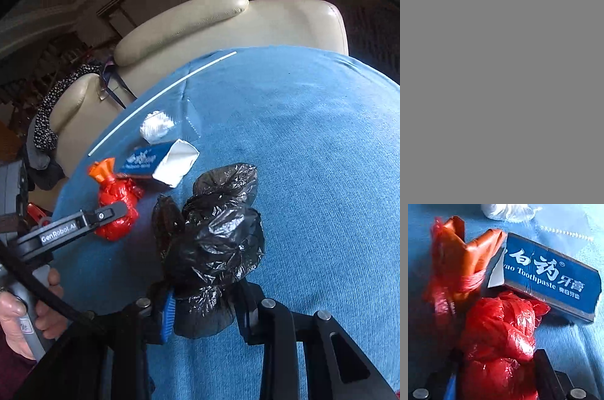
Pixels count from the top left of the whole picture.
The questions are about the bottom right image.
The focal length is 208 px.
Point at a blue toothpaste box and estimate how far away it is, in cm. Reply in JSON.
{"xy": [550, 279], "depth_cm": 15.4}
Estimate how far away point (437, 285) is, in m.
0.121
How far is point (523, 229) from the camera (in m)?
0.233
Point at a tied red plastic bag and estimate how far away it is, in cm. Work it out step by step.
Location: (500, 357)
Opposite edges: (462, 352), (532, 360)
Apparent size = √((532 - 462)² + (360 - 352)²) = 70 px
Real size ≈ 3.9 cm
Depth = focal length · real size / apparent size = 208 · 3.9 / 70 = 11.6 cm
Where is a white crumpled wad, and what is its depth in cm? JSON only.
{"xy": [505, 204], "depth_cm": 20.6}
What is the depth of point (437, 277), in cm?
12.1
